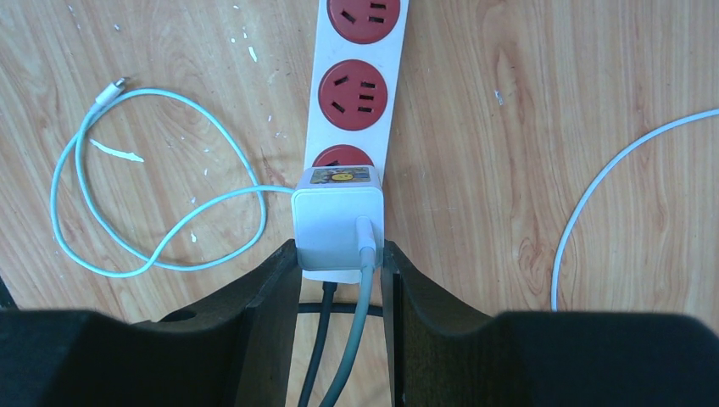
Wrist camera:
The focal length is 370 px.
**What depth does the camera see the white cube plug at pixel column 337, row 225 at? Use millimetres. No need to be exact. Answer in JSON.**
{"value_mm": 127}

**Are the camera and point column 602, row 366 more than 10mm apart? Answer in JSON.**
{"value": true}

**Compute the norm of the vector from the white cube plug at pixel column 337, row 225 to point column 459, row 231. Use millimetres. No need to be exact. Answer in JSON.**
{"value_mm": 146}

**Please tell me the depth of point column 106, row 205 as seen from the camera. Use millimetres. No need to be exact. Answer in JSON.**
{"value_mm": 238}

**How far does point column 53, row 75 lie from the point of view of this shot? Use millimetres. No need to be exact. Answer in JSON.**
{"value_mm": 215}

**Quick one: depth of point column 598, row 140? Use millimetres. No need to be exact. Answer in JSON.**
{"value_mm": 235}

